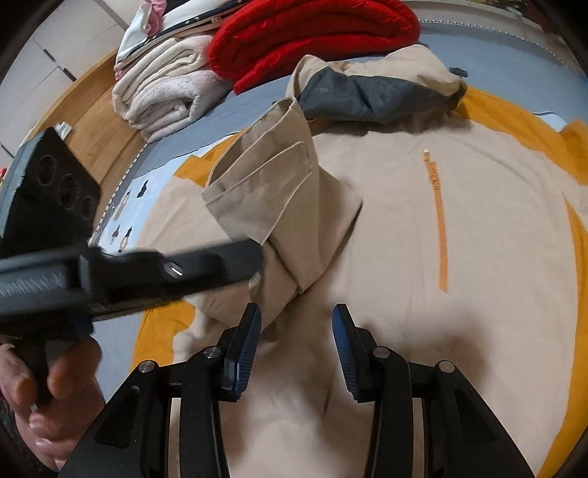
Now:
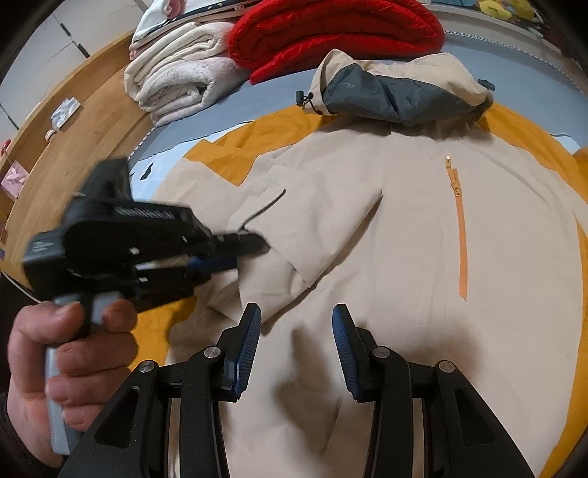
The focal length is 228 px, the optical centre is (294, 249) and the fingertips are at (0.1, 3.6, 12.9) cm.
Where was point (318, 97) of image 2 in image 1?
[295, 104]
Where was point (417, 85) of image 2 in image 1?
[388, 82]
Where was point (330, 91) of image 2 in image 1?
[304, 97]
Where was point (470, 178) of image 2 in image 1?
[449, 169]
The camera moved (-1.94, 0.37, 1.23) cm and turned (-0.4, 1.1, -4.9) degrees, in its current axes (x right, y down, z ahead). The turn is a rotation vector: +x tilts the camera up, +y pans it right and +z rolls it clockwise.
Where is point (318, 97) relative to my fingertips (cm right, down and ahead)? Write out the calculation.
Same point in image 1: (295, 104)
Lens distortion: too large to triangulate
Depth ≈ 23.0 cm
Right of the camera ≈ 2.9 cm
Down from the camera ≈ -18.3 cm
From the fingertips = (right, down, depth) - fingertips = (2.9, -18.3, 23.0) - (0.1, 3.6, 12.9) = (2.8, -21.9, 10.1) cm
Is that point where the fingertips would close? no
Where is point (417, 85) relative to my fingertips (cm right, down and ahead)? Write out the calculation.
Same point in image 1: (388, 82)
Lens distortion: too large to triangulate
Depth ≈ 18.1 cm
Right of the camera ≈ 14.1 cm
Down from the camera ≈ -18.8 cm
From the fingertips = (right, down, depth) - fingertips = (14.1, -18.8, 18.1) - (0.1, 3.6, 12.9) = (14.0, -22.4, 5.2) cm
Is that point where the fingertips would close? no
